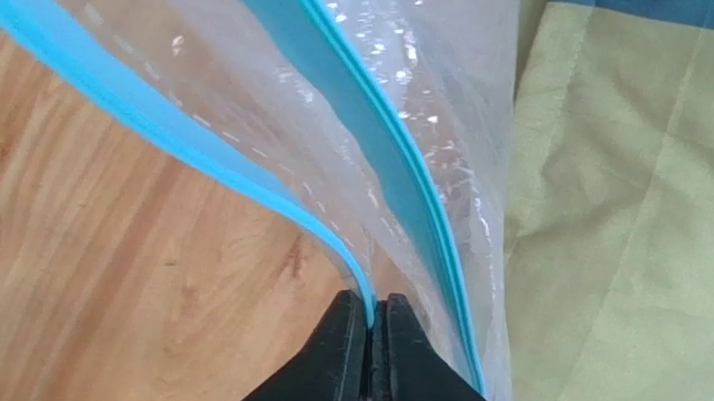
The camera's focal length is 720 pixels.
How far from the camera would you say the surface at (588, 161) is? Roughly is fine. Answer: 34 cm
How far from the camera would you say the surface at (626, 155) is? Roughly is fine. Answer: 33 cm
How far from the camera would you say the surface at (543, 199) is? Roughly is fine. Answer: 35 cm
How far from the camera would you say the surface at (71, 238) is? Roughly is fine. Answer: 27 cm
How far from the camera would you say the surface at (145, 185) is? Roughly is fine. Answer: 28 cm
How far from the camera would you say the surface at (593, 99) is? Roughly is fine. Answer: 34 cm
